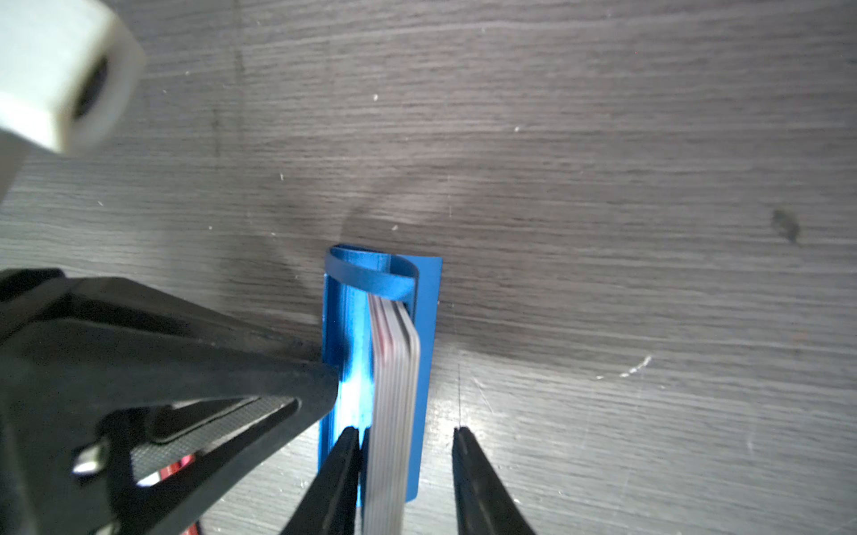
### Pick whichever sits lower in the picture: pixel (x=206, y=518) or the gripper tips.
In the picture, pixel (x=206, y=518) appears lower than the gripper tips.

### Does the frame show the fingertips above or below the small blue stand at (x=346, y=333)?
In the frame, the fingertips are below the small blue stand at (x=346, y=333).

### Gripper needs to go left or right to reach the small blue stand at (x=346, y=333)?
Relative to the end effector, the small blue stand at (x=346, y=333) falls on the left.

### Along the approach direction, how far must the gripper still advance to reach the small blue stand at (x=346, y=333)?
The along-axis distance from the fingertips to the small blue stand at (x=346, y=333) works out to 3.0cm.

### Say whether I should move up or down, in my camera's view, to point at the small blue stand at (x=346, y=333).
For pointing at the small blue stand at (x=346, y=333), the required shift in the wrist image is up.

